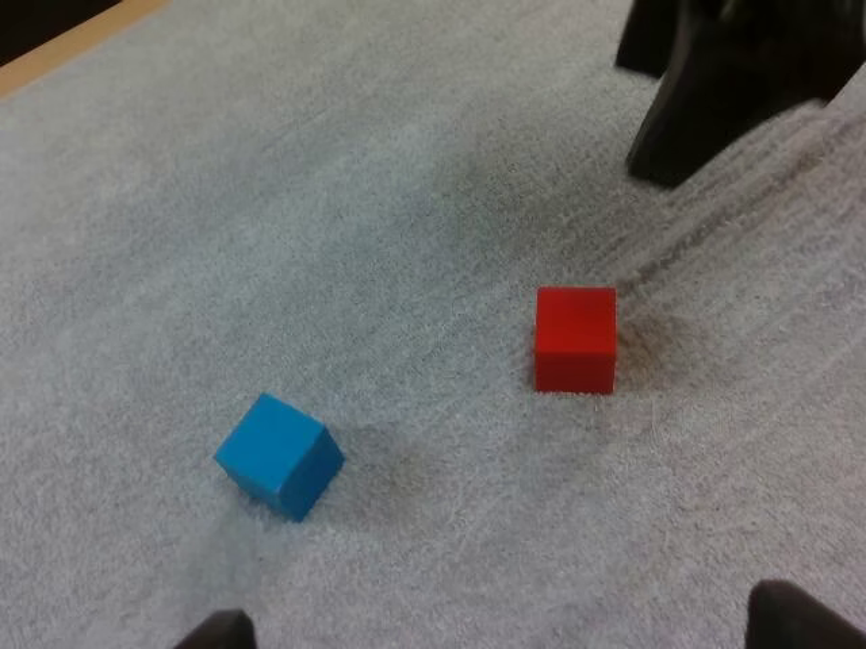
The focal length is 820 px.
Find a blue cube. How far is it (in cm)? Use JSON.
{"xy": [280, 456], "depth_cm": 28.8}
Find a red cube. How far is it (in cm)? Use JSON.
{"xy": [575, 340], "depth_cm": 29.4}
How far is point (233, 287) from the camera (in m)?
0.362
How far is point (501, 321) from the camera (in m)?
0.343
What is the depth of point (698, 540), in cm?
28.6
